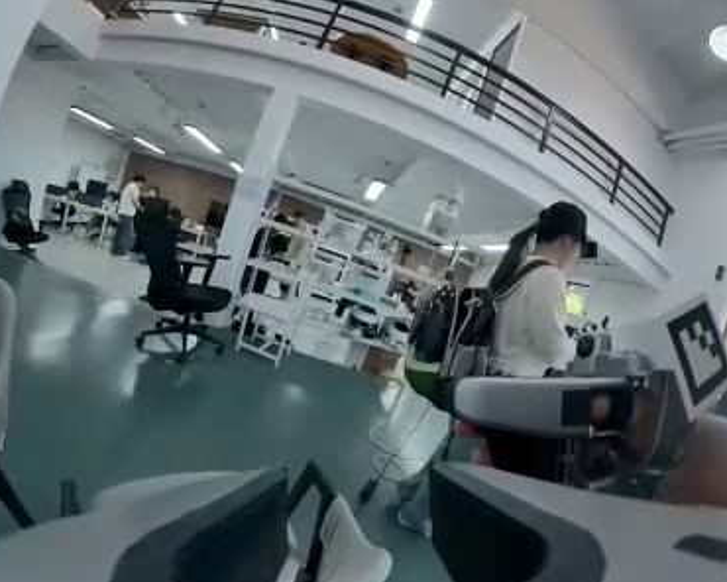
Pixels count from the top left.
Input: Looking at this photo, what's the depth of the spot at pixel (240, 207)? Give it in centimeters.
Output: It's roughly 246.8 cm from the lens.
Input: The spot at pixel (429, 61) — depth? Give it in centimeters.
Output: Approximately 278.9 cm.
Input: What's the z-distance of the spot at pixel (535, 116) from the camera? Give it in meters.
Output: Close to 2.824 m.
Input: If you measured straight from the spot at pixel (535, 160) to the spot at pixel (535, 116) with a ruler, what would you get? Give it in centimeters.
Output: Estimated: 71.3 cm.
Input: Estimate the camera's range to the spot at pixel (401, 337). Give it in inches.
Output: Close to 116.9 in.
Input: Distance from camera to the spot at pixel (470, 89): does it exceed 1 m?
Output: Yes
